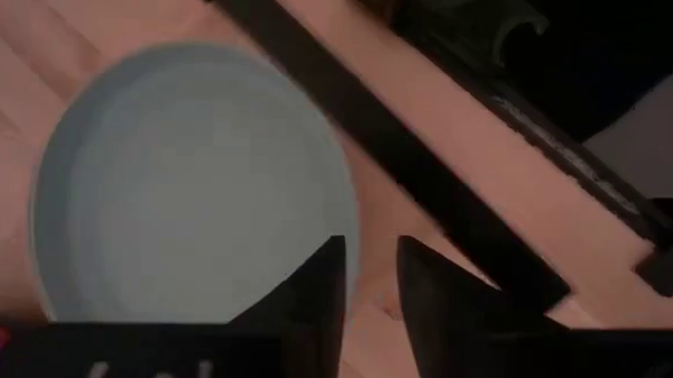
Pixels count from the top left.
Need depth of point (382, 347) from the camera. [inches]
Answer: around 10.2 inches
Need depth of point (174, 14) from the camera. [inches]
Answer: around 10.9 inches
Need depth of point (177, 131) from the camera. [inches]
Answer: around 8.4 inches
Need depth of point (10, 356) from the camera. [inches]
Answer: around 1.4 inches
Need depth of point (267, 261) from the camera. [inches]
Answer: around 8.1 inches
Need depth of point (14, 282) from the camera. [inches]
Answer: around 11.9 inches
